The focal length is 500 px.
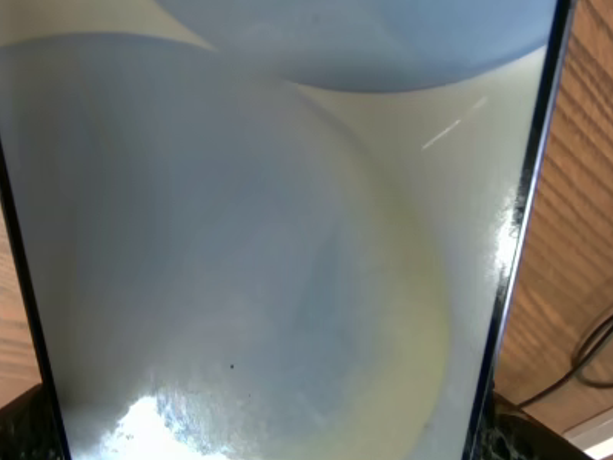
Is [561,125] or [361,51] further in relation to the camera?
[561,125]

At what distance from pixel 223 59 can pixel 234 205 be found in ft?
0.06

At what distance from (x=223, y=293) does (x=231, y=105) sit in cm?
2.7

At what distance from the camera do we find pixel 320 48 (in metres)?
0.06

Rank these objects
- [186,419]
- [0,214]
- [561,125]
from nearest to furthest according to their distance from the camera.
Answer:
[186,419]
[0,214]
[561,125]

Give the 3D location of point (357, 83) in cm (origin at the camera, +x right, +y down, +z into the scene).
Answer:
(0.6, -1.8, 6.3)

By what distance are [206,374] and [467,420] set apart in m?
0.04

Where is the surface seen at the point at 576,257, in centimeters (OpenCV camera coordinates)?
(16.4, 1.7, 31.2)

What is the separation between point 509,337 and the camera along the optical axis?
36.3 centimetres

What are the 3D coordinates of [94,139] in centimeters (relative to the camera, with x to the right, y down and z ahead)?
(-2.8, -1.2, 6.5)

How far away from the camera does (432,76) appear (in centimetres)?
6.3

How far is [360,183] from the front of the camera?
68 mm

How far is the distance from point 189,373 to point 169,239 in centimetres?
2.3

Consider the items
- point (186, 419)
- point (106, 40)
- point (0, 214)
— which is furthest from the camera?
point (0, 214)

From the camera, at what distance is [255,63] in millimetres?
62

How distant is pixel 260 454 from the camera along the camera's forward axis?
8.6cm

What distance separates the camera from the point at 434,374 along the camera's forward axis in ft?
0.26

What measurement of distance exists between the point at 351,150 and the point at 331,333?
0.03 metres

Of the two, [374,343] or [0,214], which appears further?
[0,214]

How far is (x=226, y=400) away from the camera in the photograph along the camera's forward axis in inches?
3.19

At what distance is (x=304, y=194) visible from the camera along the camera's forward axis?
0.07 m

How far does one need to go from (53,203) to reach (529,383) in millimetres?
444
